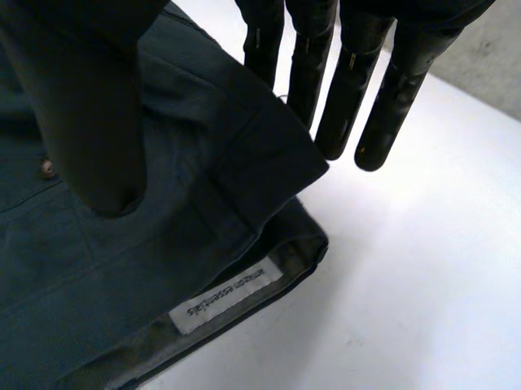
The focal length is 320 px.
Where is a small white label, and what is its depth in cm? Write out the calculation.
Location: (203, 308)
Edges: (175, 324), (274, 264)
Apparent size = √((274 − 175)² + (324 − 264)²) = 116 px
Physical size ≈ 7.3 cm
Depth = focal length × physical size ÷ apparent size = 320 × 7.3 ÷ 116 = 20.1 cm
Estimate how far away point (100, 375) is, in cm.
15.6
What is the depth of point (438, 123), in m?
0.447
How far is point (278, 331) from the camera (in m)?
0.188
